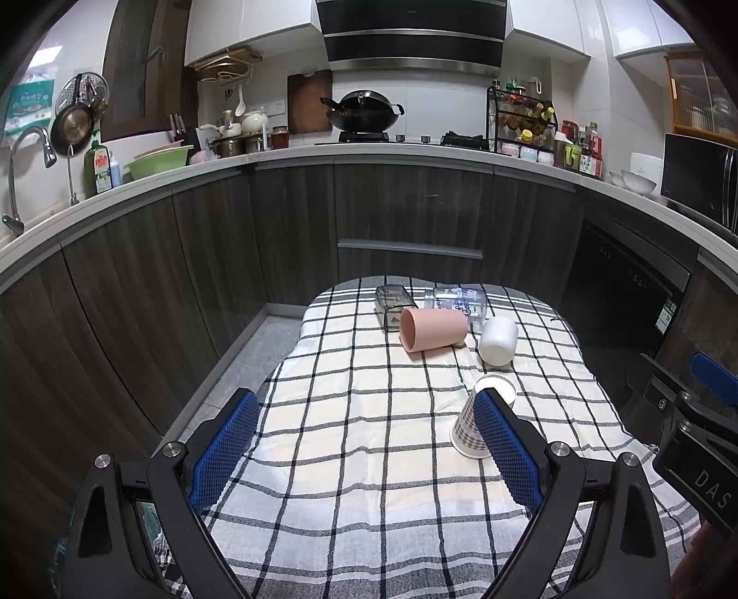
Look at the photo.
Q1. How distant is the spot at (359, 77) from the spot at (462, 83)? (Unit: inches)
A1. 21.6 inches

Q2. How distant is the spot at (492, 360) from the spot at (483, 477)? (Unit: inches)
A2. 8.0 inches

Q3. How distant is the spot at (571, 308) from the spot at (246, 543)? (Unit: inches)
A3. 48.3 inches

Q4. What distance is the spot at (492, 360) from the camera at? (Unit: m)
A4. 0.429 metres

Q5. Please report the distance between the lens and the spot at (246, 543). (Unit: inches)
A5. 8.0 inches

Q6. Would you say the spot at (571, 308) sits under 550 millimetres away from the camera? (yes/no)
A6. no

